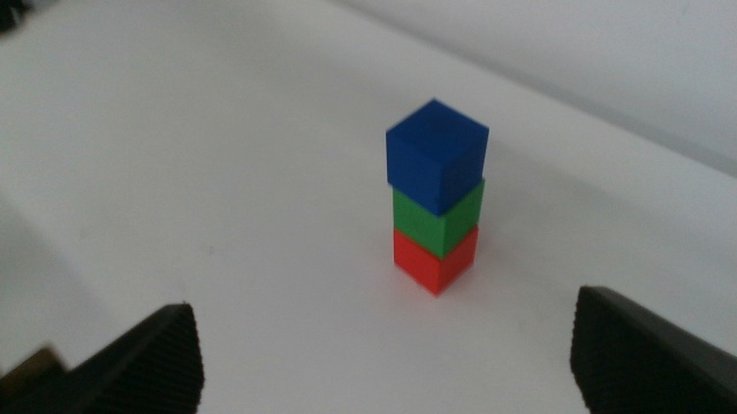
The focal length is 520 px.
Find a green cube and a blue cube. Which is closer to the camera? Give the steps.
Green cube: pixel (435, 231), depth: about 37.8 cm
Blue cube: pixel (435, 142), depth: about 34.1 cm
Comparison: 34.1 < 37.8
Closer: blue cube
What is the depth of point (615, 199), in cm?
49.3
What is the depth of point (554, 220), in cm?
47.8
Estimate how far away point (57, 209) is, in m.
0.506
